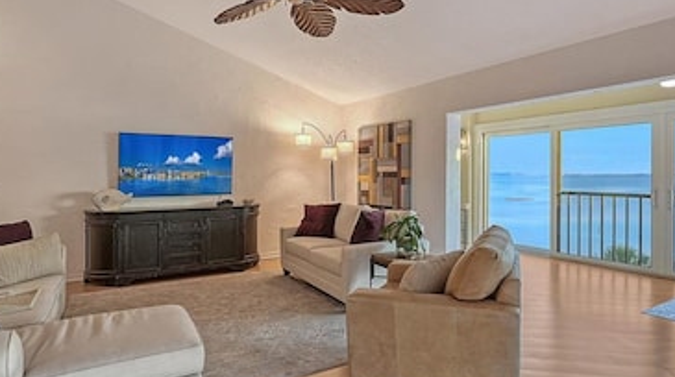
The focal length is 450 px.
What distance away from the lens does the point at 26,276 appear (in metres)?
3.63

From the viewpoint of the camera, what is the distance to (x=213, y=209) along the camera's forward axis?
575cm

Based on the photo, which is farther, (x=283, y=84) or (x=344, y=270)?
(x=283, y=84)

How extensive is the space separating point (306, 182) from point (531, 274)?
3.56m

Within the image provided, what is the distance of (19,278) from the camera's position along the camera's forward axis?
11.8ft

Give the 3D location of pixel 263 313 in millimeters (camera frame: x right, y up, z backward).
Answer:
(-616, -1105, -4026)

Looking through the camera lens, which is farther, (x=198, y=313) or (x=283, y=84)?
(x=283, y=84)

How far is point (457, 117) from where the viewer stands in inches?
209

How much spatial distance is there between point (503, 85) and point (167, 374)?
3.99m

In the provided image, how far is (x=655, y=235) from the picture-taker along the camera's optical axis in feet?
16.2

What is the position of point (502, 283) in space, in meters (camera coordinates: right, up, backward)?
(0.88, -0.50, -2.26)

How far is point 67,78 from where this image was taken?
5.49 meters

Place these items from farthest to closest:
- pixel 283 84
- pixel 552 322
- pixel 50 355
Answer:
pixel 283 84
pixel 552 322
pixel 50 355

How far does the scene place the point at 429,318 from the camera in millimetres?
2243

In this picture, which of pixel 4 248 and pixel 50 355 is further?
pixel 4 248

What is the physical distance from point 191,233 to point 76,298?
4.36 feet

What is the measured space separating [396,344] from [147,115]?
4744mm

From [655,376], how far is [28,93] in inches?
251

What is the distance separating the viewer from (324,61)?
585 cm

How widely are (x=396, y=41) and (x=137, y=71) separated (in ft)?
10.6

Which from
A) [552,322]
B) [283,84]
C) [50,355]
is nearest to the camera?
[50,355]

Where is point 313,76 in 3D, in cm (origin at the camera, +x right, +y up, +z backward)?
(-28, 158, -643)

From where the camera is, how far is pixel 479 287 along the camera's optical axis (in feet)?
7.25
